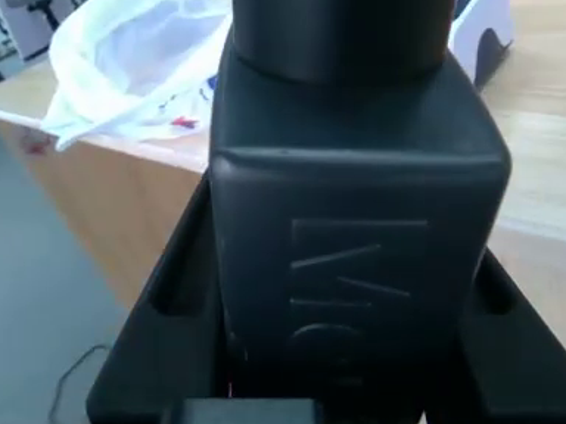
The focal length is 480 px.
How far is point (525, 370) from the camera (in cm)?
7.1
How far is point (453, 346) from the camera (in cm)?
7.7
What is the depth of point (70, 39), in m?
0.538
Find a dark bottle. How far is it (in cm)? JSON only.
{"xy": [360, 153], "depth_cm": 5.6}
